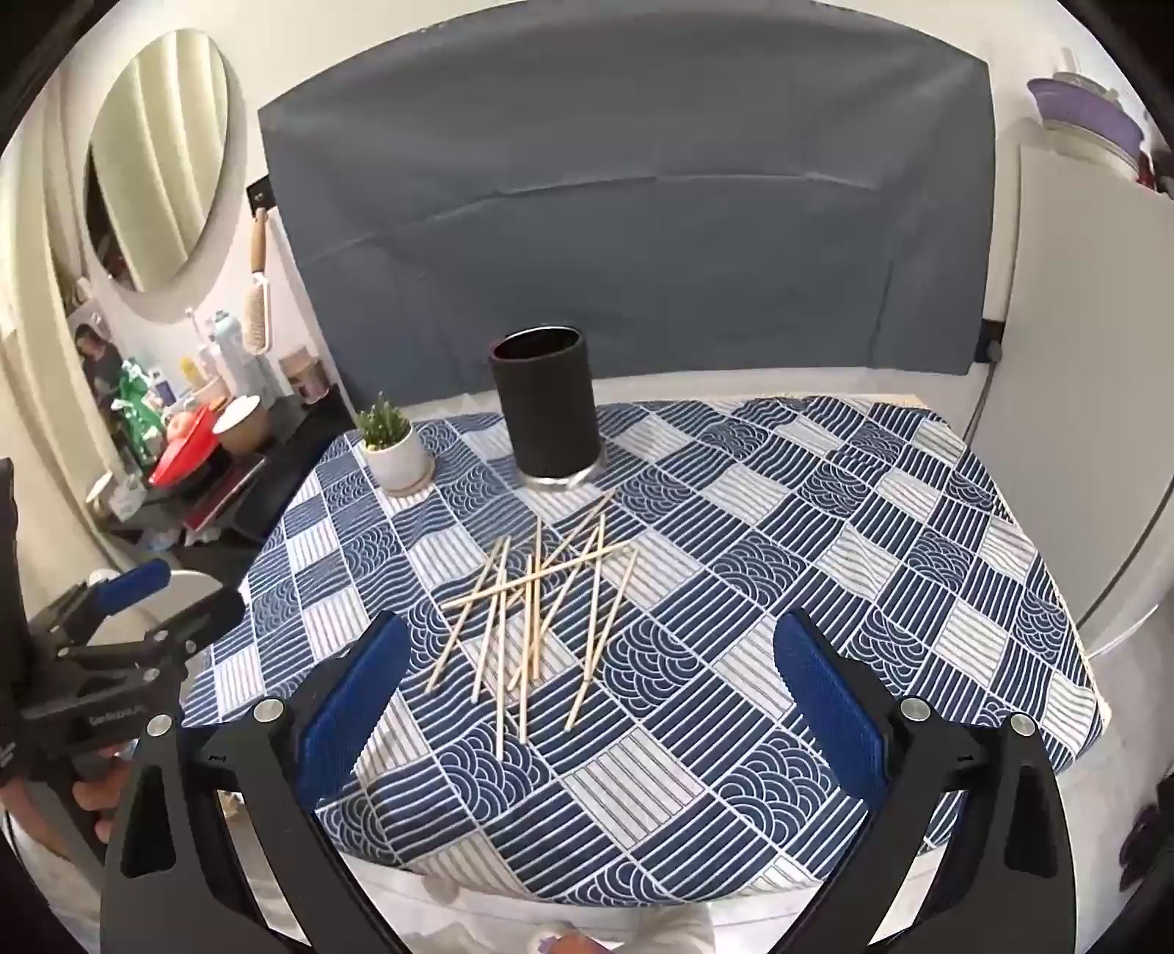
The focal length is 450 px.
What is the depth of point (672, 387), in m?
0.705
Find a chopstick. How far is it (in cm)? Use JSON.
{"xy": [499, 541], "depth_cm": 47.2}
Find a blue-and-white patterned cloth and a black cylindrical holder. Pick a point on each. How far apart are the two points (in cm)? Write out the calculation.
Blue-and-white patterned cloth: pixel (690, 783), depth: about 26.6 cm
Black cylindrical holder: pixel (540, 365), depth: about 43.3 cm
Difference across the image: about 35.1 cm
Depth difference = 43.3 - 26.6 = 16.7 cm
Straight-line distance = sqrt(difference across the image^2 + depth difference^2) = sqrt(35.1^2 + 16.7^2) = 38.9 cm
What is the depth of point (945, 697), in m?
0.258
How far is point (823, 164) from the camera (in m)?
0.442
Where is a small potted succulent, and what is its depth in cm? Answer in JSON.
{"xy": [397, 459], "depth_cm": 52.3}
